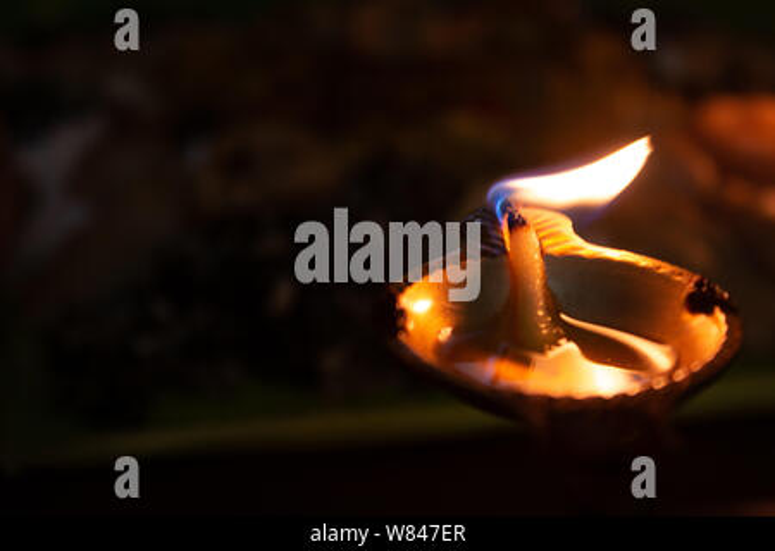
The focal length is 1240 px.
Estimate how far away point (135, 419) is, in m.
0.413
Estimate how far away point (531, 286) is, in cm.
26.1
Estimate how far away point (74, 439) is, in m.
0.405
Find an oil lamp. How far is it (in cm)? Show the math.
Position in the image: (569, 310)
Edge pixels: (396, 297), (737, 321)
Size in the image = sqrt((737 - 396)^2 + (321 - 297)^2) = 342 px
Physical size: about 7.5 cm
Distance from the camera = focal length * physical size / size in the image = 1240 * 7.5 / 342 = 27.2 cm
